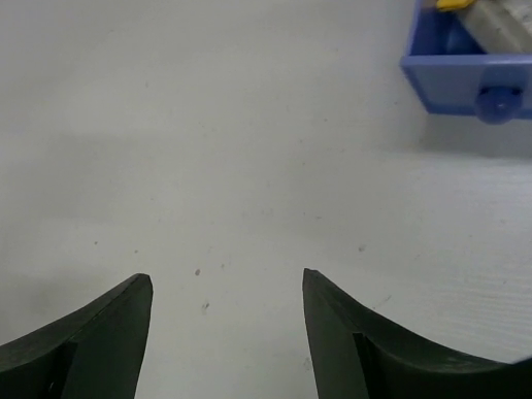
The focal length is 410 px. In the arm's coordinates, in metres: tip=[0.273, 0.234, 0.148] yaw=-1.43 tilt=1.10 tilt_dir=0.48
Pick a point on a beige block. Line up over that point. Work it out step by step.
Beige block: pixel (507, 13)
Going straight down, the gripper lands at: (345, 277)
Gap right in the picture ≈ 0.097 m
Gap up in the picture ≈ 0.121 m
Picture right, in the arm's axes = (cos(yaw), sin(yaw)) = (cos(-1.43), sin(-1.43)) = (0.140, -0.990)
Picture up, in the arm's axes = (-sin(yaw), cos(yaw)) = (0.990, 0.140)
Move = gap right × picture right + gap up × picture up = 0.097 × (0.140, -0.990) + 0.121 × (0.990, 0.140) = (0.133, -0.079) m
Goal = tip + move = (0.273, 0.234) + (0.133, -0.079) = (0.406, 0.155) m
Distance to move = √(0.133² + (-0.079)²) = 0.155 m
Lined up already (within 0.02 m)? 0.155 ≥ 0.02, so no
